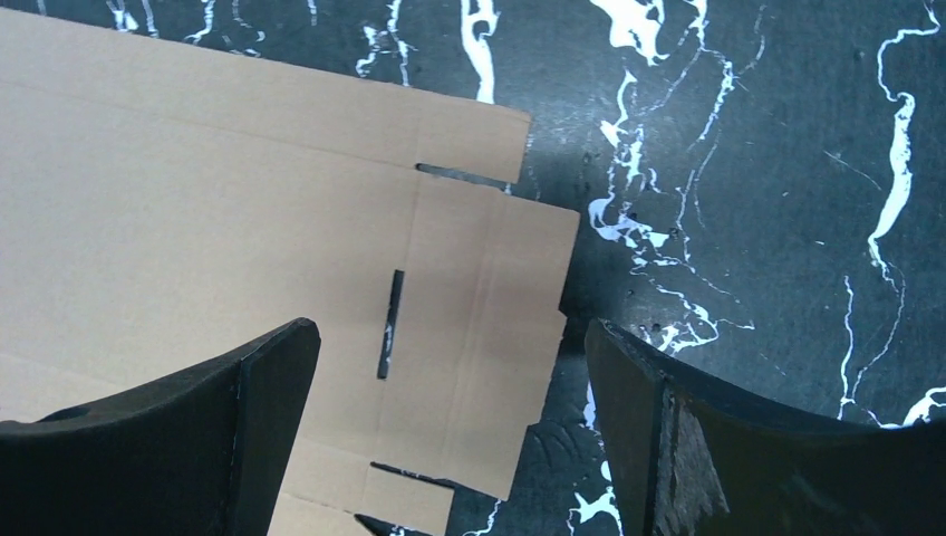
<question>To get my fingers lined up with the cardboard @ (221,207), which way and how far do I move sideways? (Unit: centimetres)</question>
<answer>Left by 9.9 centimeters.</answer>
<question>3 centimeters forward along the gripper axis — would that still leave it short of the cardboard?</question>
<answer>Yes.</answer>
